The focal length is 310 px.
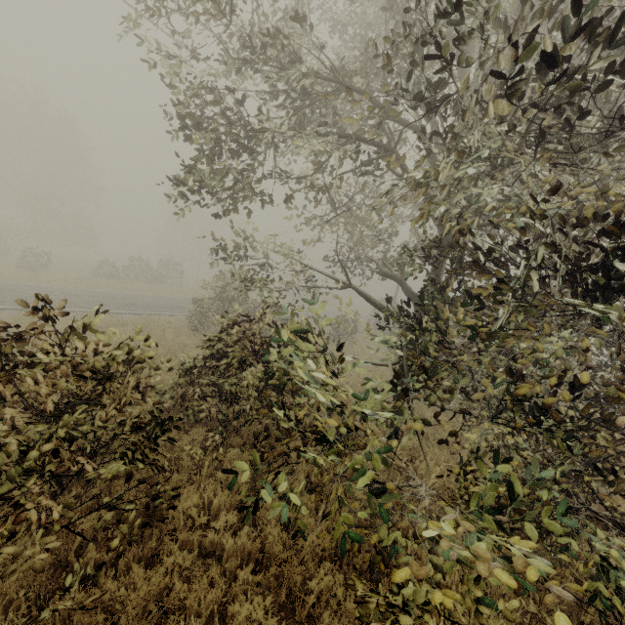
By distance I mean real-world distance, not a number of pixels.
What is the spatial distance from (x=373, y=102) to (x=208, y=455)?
25.4ft

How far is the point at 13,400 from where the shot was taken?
3168mm

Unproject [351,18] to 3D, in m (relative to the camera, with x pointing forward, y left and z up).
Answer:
(9.62, -1.19, 9.07)

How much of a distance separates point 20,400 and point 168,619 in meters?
2.81

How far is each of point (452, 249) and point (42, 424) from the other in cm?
548

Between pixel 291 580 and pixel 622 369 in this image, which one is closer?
pixel 622 369

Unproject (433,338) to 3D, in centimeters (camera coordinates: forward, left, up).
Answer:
(426, -164, -35)

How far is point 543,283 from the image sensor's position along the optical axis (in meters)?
2.81

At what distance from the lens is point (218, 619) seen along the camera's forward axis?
357 cm

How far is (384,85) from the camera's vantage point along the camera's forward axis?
3686mm

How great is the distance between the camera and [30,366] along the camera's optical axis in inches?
117

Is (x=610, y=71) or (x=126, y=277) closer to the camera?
(x=610, y=71)

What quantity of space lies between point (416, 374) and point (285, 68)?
19.1 feet

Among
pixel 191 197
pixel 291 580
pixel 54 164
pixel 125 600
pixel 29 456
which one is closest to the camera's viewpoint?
pixel 29 456

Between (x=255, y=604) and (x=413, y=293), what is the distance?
20.6 ft

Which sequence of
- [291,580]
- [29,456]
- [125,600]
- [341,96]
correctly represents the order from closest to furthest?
[29,456]
[125,600]
[291,580]
[341,96]

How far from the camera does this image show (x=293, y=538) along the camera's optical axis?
368 cm

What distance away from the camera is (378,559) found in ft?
8.87

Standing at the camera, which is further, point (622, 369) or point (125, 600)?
point (125, 600)

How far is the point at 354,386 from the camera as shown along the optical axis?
12.1 m

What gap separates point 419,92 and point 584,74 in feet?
6.52
